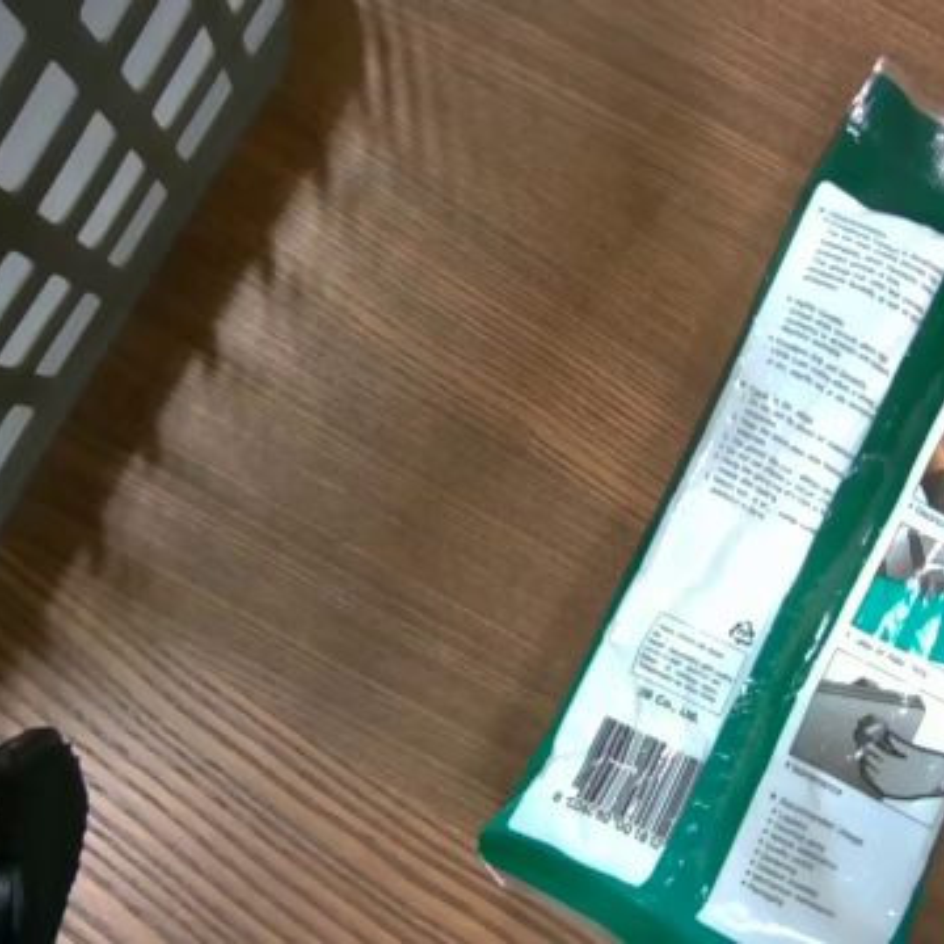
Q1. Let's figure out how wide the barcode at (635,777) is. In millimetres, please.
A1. Around 35 mm.

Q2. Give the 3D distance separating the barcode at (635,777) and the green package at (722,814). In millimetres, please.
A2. Around 31 mm.

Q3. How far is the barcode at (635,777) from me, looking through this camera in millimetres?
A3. Around 268 mm.

